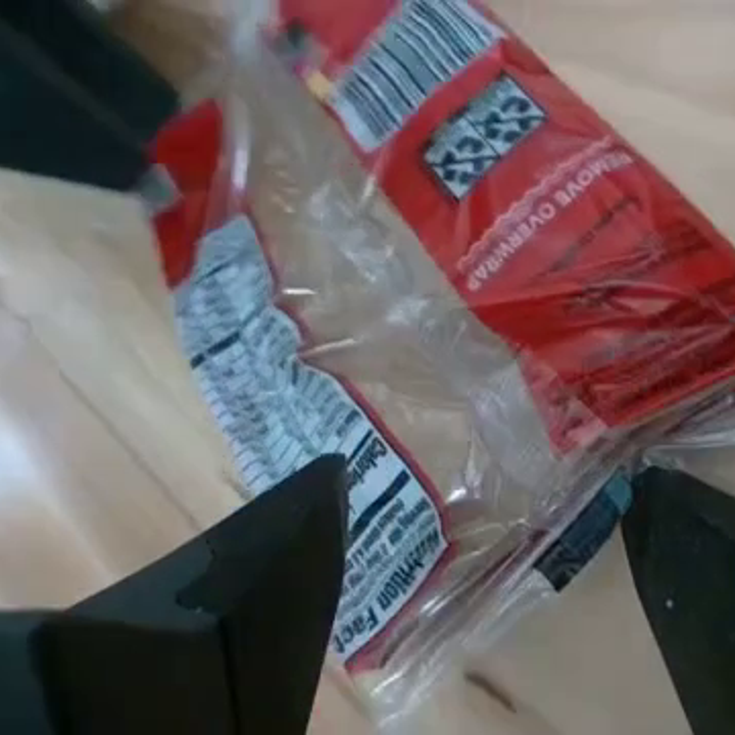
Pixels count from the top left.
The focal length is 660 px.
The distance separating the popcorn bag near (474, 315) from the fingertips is 1.5in.
